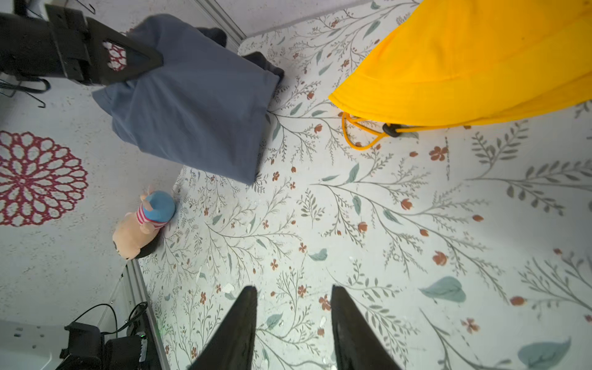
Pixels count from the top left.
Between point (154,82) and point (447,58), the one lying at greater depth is point (154,82).
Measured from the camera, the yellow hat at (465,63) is 0.22 meters away.
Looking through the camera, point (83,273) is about 0.59 meters away.
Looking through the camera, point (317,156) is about 0.32 meters away.
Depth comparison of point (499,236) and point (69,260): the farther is point (69,260).
